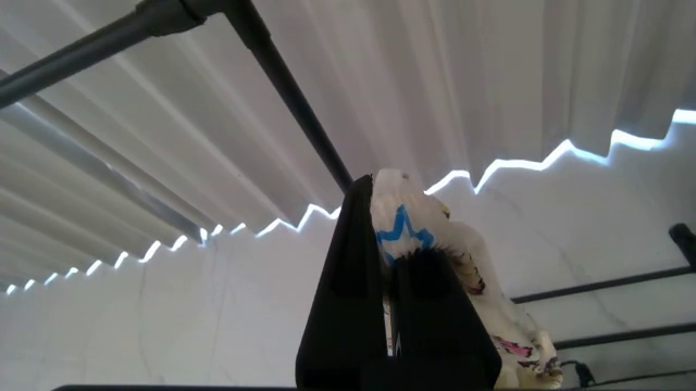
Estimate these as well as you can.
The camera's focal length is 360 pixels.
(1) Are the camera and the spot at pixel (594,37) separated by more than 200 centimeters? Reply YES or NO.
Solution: NO.
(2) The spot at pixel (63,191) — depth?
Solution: 140.6 centimeters.
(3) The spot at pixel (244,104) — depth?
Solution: 108.4 centimeters.
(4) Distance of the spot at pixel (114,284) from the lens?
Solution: 178.2 centimeters.
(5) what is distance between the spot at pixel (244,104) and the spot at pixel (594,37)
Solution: 100.1 centimeters.
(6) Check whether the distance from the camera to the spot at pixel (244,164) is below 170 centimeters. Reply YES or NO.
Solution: YES.
